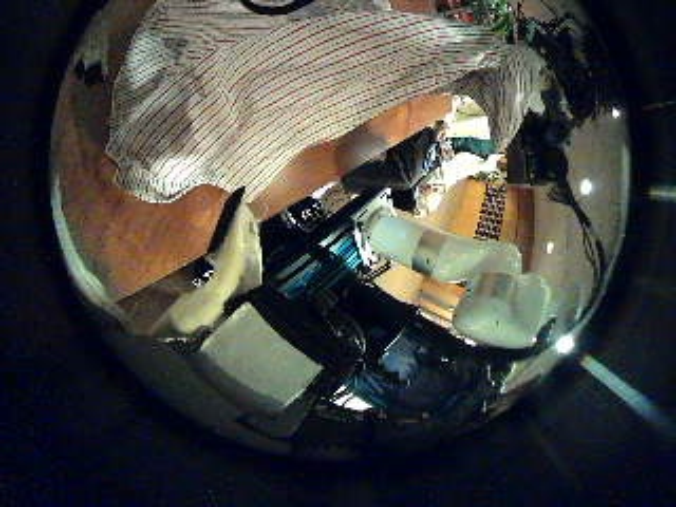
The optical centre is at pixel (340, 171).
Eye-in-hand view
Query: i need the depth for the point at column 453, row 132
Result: 0.806 meters
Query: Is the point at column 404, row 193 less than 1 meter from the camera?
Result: Yes
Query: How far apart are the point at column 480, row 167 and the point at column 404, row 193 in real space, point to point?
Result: 0.579 meters
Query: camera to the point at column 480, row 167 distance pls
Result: 0.832 meters
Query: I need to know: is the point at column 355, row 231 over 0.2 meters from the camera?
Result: Yes
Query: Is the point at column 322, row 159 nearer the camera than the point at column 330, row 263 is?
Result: Yes
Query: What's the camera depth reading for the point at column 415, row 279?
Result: 2.942 meters
